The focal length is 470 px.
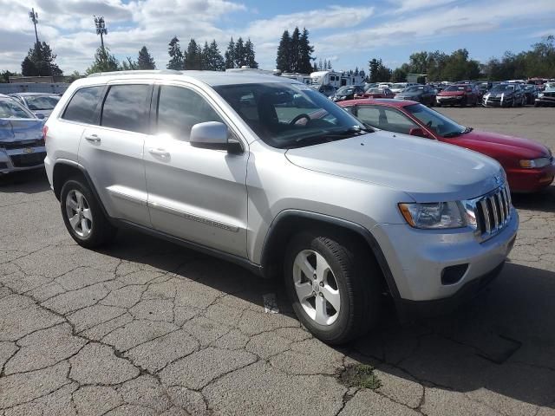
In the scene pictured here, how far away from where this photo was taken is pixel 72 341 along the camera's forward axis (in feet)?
11.0

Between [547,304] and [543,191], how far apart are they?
13.6 feet

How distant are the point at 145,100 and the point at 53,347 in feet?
7.34

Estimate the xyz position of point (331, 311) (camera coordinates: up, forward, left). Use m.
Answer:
(-0.72, 3.26, -0.38)

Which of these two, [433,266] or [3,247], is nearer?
[433,266]

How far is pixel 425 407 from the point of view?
264 centimetres

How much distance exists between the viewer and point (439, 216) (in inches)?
111

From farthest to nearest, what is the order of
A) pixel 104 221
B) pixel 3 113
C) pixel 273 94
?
pixel 3 113
pixel 104 221
pixel 273 94

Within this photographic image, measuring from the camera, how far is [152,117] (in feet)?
13.7

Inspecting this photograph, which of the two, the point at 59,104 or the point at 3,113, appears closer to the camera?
the point at 59,104

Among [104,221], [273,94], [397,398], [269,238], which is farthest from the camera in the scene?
[104,221]

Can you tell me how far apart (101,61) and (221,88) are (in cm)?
3864

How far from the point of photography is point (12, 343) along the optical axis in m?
3.36

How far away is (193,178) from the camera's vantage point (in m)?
3.77

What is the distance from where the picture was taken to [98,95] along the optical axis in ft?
15.8

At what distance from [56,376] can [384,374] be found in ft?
6.77

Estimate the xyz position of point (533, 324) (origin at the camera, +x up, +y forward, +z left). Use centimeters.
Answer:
(-86, 347, -189)

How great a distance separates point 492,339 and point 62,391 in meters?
2.85

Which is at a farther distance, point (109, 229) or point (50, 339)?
point (109, 229)

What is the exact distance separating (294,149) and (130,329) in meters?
1.81

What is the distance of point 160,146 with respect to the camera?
4.00m

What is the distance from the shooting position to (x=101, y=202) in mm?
4688

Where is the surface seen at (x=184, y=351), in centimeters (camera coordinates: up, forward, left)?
(-98, 322, 64)
